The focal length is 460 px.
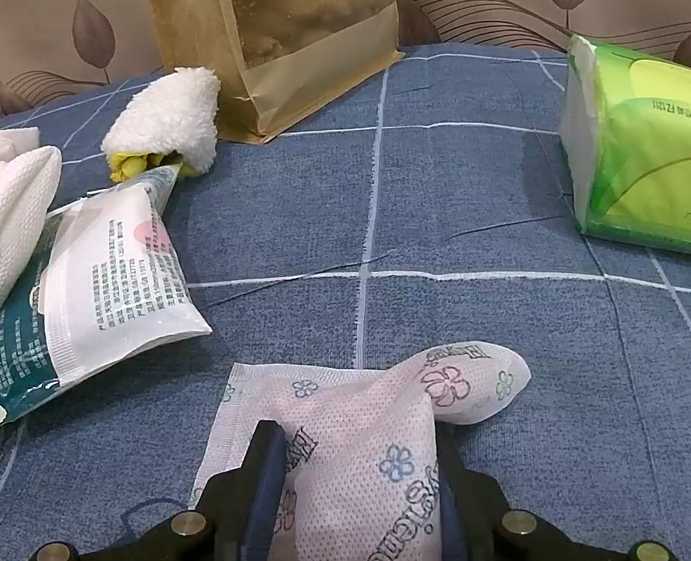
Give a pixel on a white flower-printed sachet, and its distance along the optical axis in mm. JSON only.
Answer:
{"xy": [373, 483], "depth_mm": 88}

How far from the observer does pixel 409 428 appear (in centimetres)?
9.4

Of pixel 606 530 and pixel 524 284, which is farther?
pixel 524 284

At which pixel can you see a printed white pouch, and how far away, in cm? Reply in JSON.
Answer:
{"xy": [113, 276], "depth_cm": 14.0}

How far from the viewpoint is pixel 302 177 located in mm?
222

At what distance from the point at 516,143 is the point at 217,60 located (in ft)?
0.545

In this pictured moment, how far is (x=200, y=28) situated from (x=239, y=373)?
0.612 feet

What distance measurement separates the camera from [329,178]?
0.218 m

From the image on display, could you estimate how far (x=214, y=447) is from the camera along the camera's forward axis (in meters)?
0.126

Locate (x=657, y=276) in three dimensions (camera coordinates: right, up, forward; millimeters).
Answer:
(126, 4, 155)

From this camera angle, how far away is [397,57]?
0.334m

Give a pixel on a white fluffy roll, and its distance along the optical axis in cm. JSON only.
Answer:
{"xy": [171, 117], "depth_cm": 20.5}

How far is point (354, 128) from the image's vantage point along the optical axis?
25.4cm

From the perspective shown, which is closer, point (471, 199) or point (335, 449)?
point (335, 449)

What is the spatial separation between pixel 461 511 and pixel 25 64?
22.48 inches

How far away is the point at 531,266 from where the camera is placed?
16.5 centimetres

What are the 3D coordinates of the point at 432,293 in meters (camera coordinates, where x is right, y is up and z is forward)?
(0.031, -0.004, 0.160)

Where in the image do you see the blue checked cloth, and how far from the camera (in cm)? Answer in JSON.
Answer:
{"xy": [575, 372], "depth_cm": 13.1}

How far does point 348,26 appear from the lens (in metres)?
0.272

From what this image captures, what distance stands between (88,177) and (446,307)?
0.788 ft

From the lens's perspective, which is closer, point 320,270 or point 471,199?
point 320,270
